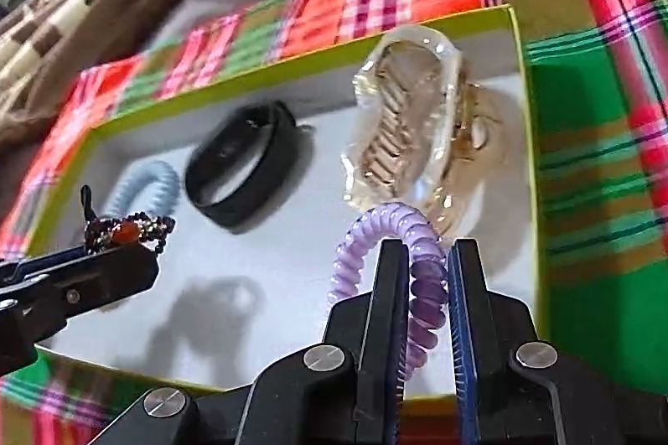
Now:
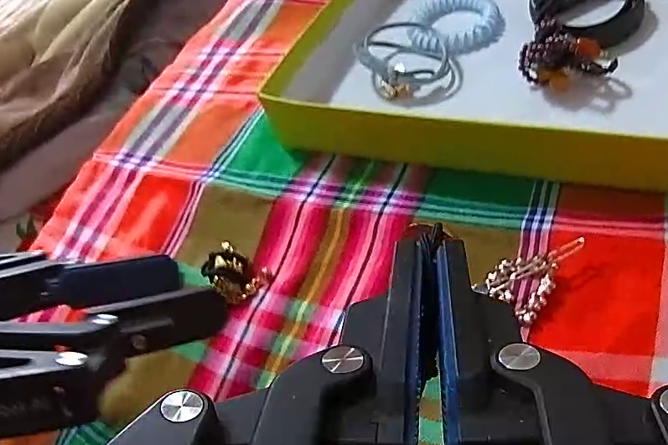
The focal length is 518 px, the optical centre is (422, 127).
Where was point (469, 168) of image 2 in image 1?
[130, 381]
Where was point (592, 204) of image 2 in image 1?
hidden
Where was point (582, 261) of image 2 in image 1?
out of view
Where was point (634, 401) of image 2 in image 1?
on the gripper
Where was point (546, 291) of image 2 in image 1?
out of view
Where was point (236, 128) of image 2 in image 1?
hidden
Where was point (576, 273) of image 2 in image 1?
out of view
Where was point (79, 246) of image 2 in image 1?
out of view
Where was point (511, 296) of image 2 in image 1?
out of view
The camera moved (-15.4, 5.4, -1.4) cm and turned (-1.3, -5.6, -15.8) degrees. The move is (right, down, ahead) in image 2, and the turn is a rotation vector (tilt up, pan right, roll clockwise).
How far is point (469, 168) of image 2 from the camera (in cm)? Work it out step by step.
Same point in image 1: (130, 381)
Lens distortion: too large to triangulate
Depth by eye: about 20.9 cm
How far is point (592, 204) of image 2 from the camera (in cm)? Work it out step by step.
Same point in image 1: hidden, so can't triangulate
Depth by eye: about 18.6 cm
